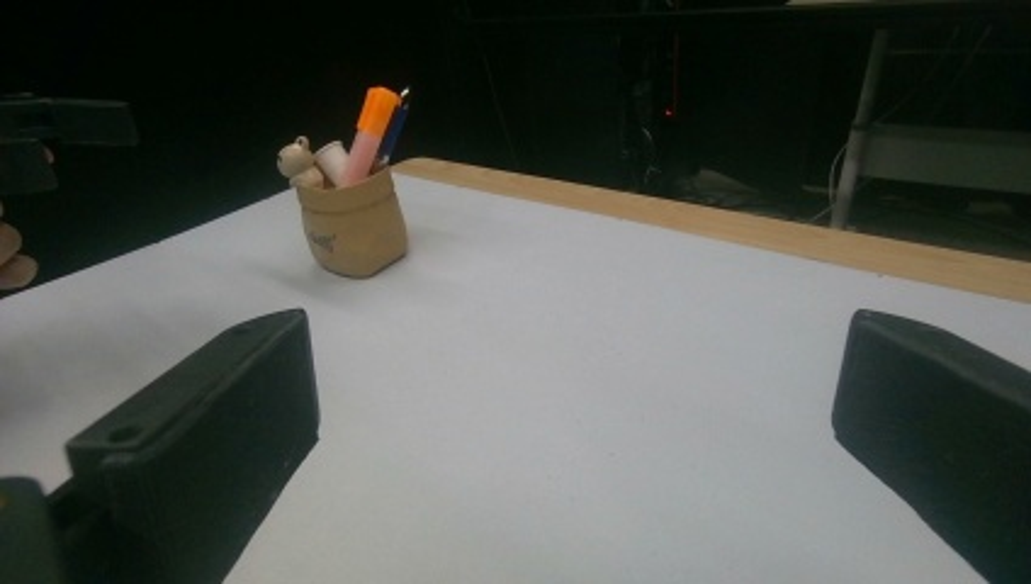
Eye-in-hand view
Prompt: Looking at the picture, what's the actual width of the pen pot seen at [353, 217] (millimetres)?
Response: ~76 mm.

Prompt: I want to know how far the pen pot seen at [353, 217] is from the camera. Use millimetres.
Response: ~400 mm.

